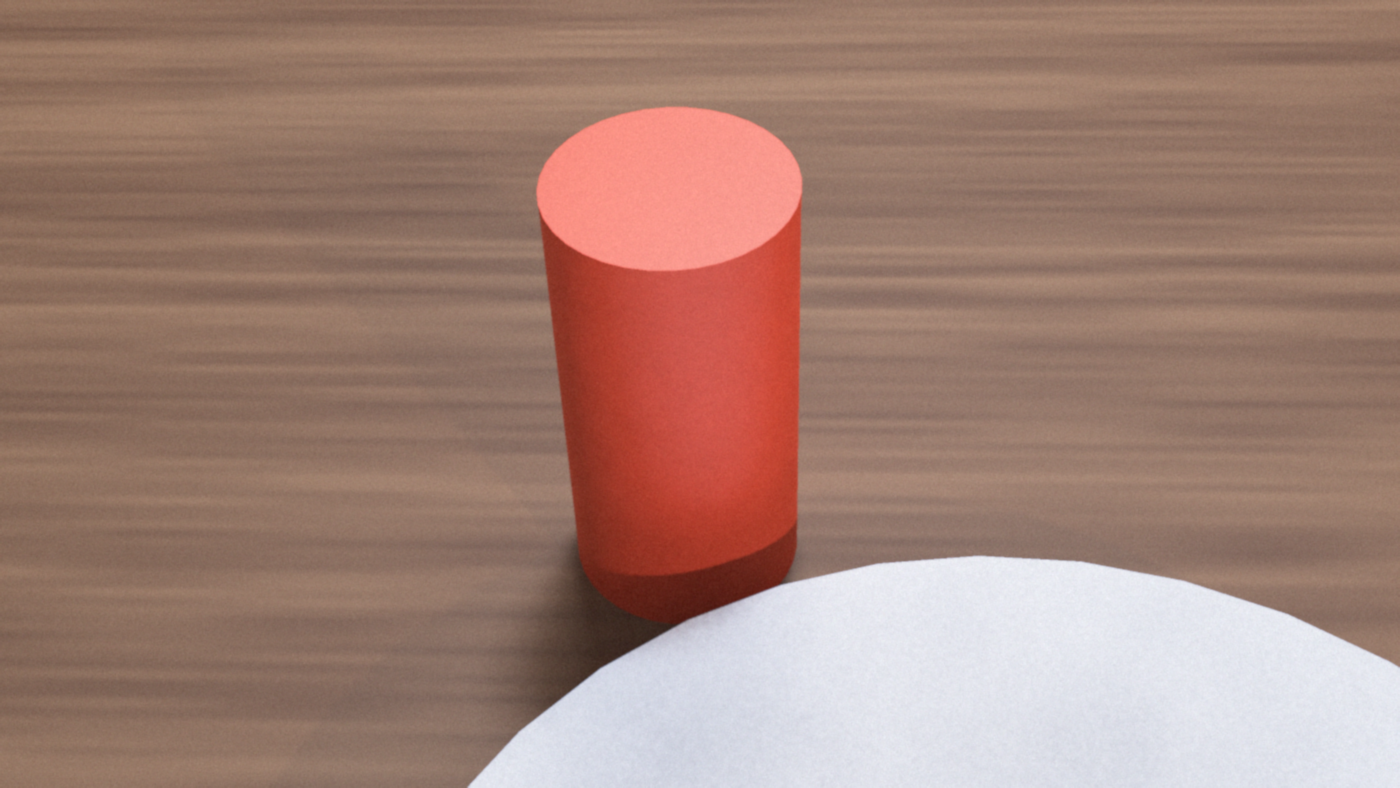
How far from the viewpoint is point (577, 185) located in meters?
0.22

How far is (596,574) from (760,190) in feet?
0.22

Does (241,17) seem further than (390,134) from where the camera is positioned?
Yes

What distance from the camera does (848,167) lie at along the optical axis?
325mm

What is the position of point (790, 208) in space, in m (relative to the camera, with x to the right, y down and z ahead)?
(0.011, -0.022, 0.213)

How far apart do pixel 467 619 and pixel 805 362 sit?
7.2 cm

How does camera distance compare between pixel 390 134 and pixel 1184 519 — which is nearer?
pixel 1184 519

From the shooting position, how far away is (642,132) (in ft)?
0.74

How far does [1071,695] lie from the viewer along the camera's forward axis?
8.88 inches

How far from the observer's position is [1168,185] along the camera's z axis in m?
0.32

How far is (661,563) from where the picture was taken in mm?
242

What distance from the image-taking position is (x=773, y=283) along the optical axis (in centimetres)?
21.5

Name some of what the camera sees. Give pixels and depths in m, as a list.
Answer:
- cylinder (677, 354): 0.215 m

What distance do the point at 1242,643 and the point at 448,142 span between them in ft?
0.58

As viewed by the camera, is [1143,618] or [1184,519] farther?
[1184,519]

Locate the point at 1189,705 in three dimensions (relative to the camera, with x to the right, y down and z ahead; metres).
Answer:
(0.061, 0.039, 0.223)

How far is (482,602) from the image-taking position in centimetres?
25.5
